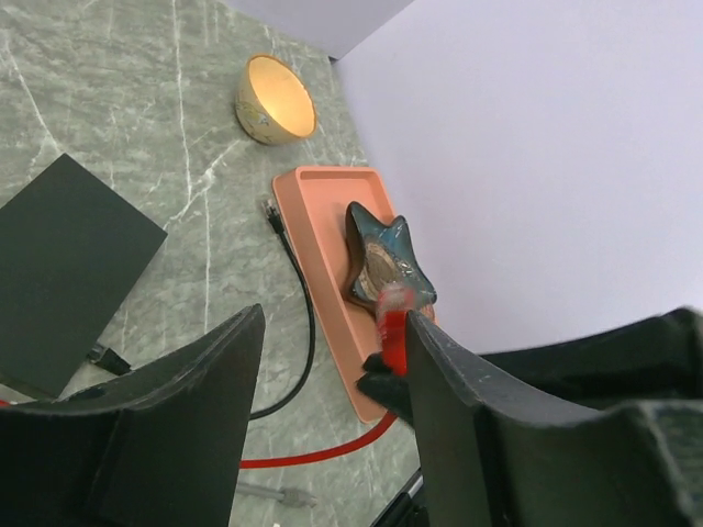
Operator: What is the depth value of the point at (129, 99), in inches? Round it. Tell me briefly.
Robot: From the lens, the point at (129, 99) is about 17 in away.
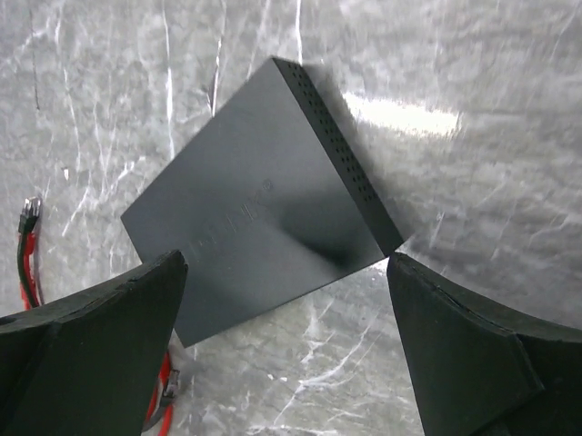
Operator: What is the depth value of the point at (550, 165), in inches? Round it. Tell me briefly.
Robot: From the lens, the point at (550, 165) is about 5 in away.
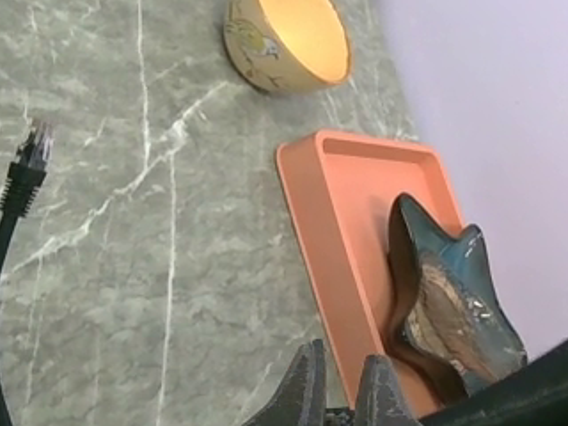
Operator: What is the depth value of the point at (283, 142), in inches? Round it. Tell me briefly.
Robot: From the lens, the point at (283, 142) is about 23 in away.
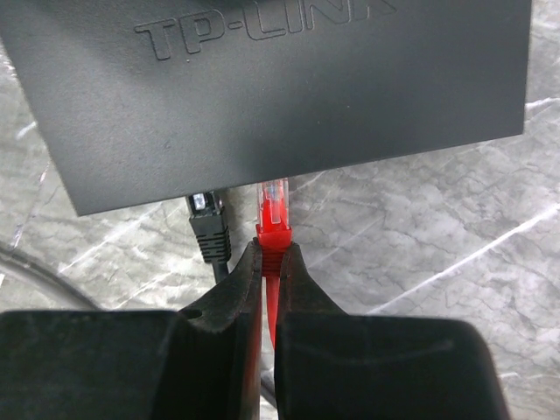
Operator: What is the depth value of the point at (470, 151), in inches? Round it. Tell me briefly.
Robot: From the lens, the point at (470, 151) is about 6 in away.
